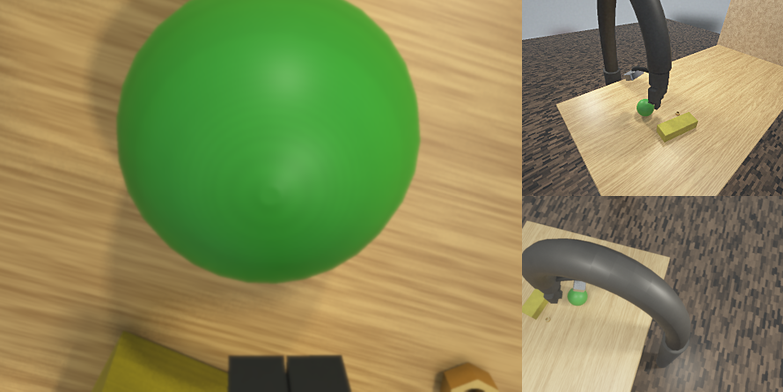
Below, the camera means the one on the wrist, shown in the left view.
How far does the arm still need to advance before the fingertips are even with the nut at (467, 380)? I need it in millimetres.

49 millimetres.

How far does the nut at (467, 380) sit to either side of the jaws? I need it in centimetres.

Right by 6.8 centimetres.

